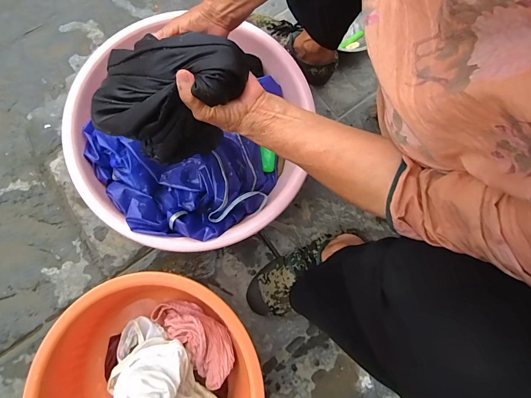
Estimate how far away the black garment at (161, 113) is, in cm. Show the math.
Edges: (106, 70), (223, 133)
Real span: about 16.5 cm
Apparent span = sqrt((223 - 106)^2 + (133 - 70)^2) = 133 px
Focal length: about 310 px
Distance = focal length * real span / apparent span = 310 * 16.5 / 133 = 38.5 cm
